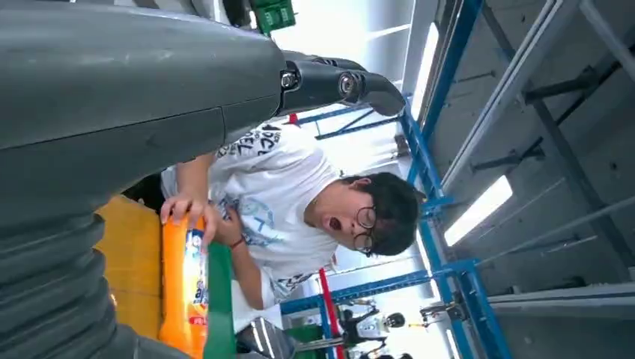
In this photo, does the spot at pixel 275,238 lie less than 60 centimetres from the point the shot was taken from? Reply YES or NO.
NO
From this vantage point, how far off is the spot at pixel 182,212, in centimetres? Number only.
59.5
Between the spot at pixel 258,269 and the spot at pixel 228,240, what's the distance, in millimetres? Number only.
134
